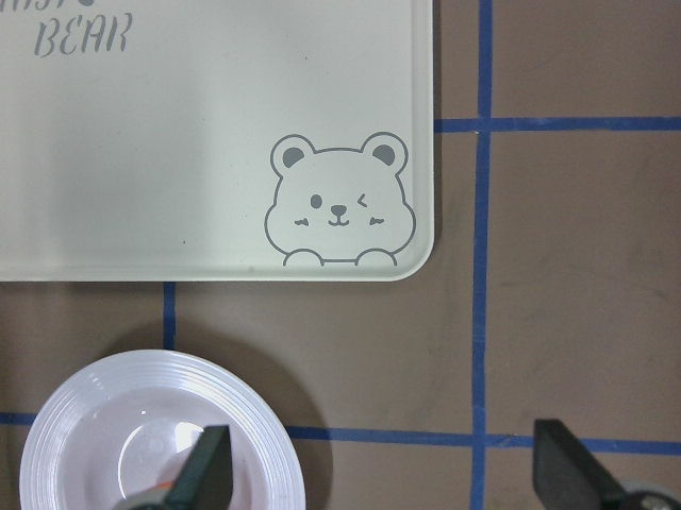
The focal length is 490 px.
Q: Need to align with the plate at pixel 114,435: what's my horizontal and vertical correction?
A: left 19.2 cm and down 10.9 cm
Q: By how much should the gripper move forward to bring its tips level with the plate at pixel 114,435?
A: 21.7 cm
